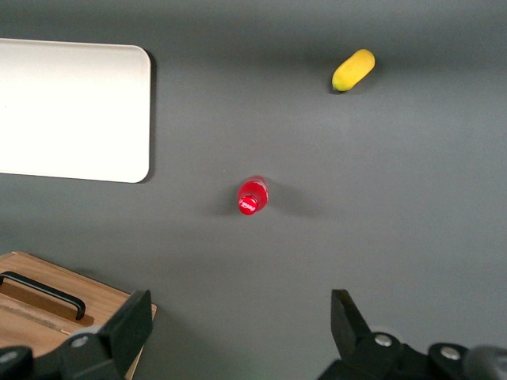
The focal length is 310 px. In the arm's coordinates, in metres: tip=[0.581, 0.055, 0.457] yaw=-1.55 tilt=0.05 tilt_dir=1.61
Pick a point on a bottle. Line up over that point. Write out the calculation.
Bottle: at (252, 193)
Spot straight below the gripper: (263, 195)
Error right in the picture ~ -0.015 m
Error up in the picture ~ 0.008 m
Picture right, in the arm's axes = (cos(yaw), sin(yaw)) = (cos(-1.55), sin(-1.55)) = (0.021, -1.000)
Picture up, in the arm's axes = (-sin(yaw), cos(yaw)) = (1.000, 0.021)
Move = error right * picture right + error up * picture up = -0.015 * (0.021, -1.000) + 0.008 * (1.000, 0.021) = (0.008, 0.015) m
New position = tip + move = (0.581, 0.055) + (0.008, 0.015) = (0.589, 0.070) m
Length of the move = sqrt(0.008**2 + 0.015**2) = 0.017 m
Lined up to begin with (within 0.02 m)? 0.017 < 0.02, so yes
